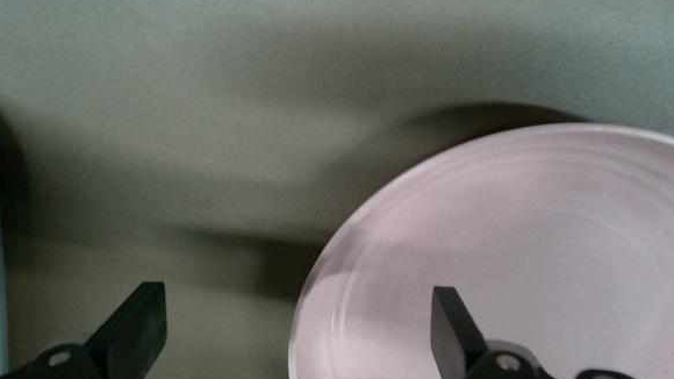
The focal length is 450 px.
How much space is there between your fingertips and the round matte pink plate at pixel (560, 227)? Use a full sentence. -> Distance from the claw tips to the round matte pink plate is estimated at 10.8 centimeters.
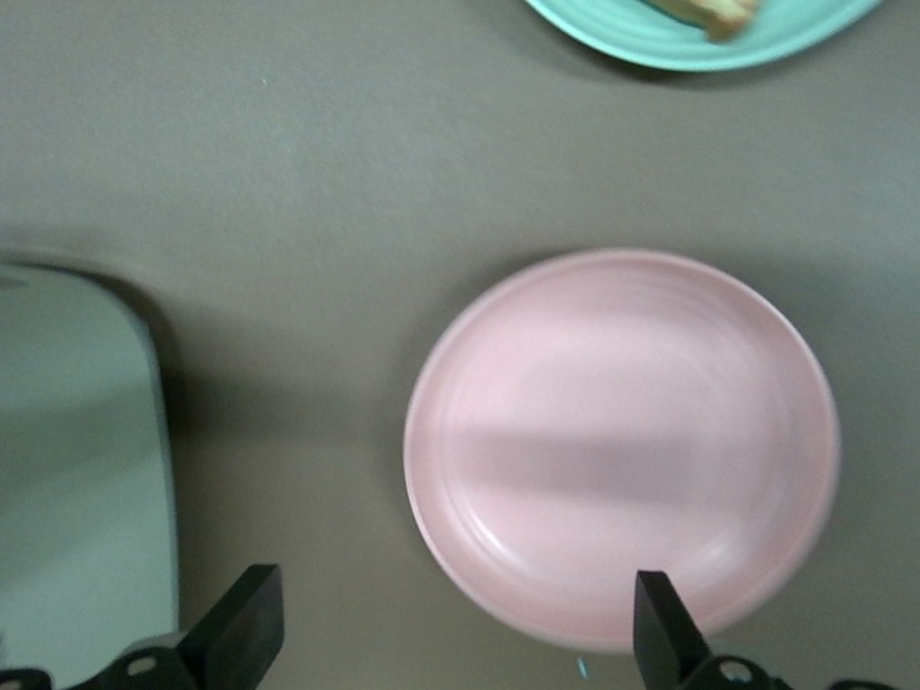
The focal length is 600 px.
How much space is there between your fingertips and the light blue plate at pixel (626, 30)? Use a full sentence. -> Distance from the claw tips to the light blue plate at pixel (626, 30) is estimated at 22.2 centimeters.
